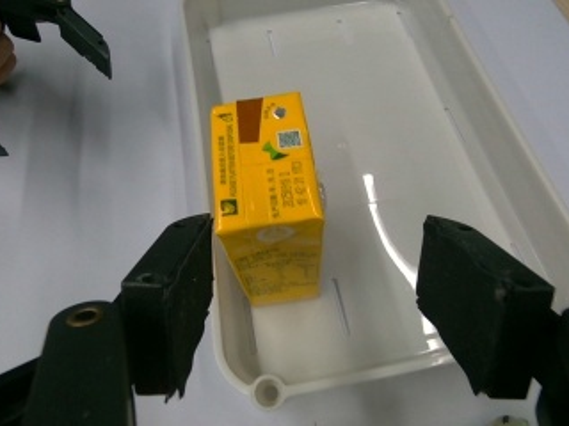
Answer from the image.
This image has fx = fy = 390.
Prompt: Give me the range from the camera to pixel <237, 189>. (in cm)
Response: about 14.9 centimeters

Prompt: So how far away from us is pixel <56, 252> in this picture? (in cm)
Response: about 25.6 centimeters

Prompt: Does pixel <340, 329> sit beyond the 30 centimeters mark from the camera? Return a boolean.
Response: false

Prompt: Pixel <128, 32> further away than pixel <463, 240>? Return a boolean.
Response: true

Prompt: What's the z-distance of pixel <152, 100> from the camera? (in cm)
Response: about 31.5 centimeters

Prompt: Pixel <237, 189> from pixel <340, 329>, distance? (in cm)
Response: about 12.2 centimeters

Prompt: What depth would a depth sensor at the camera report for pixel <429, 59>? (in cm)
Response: about 32.9 centimeters

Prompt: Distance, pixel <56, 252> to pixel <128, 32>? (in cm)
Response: about 21.7 centimeters

